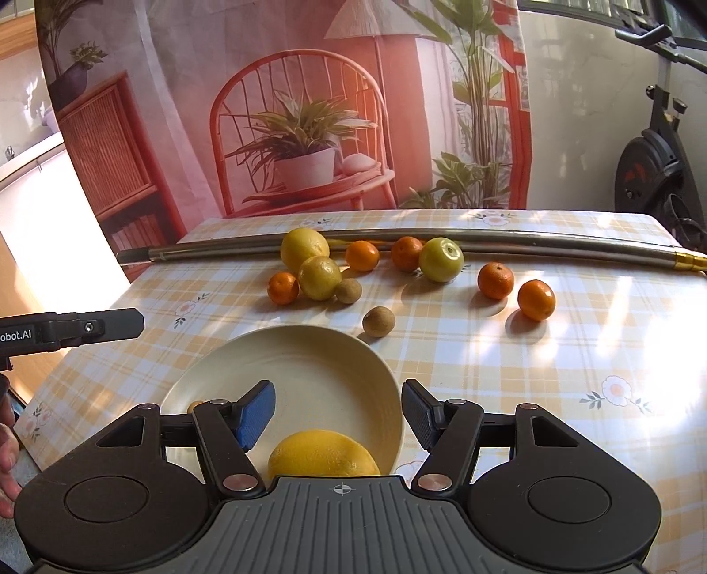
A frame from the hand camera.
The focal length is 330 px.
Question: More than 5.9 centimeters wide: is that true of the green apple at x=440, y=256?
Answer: no

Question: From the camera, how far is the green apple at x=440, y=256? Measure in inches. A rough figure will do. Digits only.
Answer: 12

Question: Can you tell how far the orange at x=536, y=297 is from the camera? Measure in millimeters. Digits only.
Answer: 253

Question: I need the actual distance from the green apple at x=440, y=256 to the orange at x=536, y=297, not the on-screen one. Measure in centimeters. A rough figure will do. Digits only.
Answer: 10

